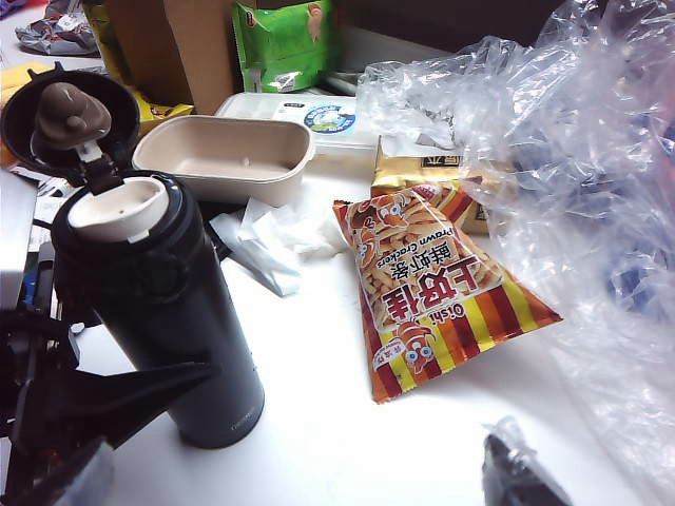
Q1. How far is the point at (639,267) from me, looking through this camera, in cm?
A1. That's 29.5 centimeters.

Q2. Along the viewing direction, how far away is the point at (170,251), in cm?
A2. About 20.1 centimeters from the camera.

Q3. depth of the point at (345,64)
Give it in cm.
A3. 75.0 centimeters, roughly.

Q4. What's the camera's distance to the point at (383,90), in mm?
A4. Looks like 490 millimeters.

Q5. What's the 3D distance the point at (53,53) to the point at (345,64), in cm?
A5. 51.0 centimeters

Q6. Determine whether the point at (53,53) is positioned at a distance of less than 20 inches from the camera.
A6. No.

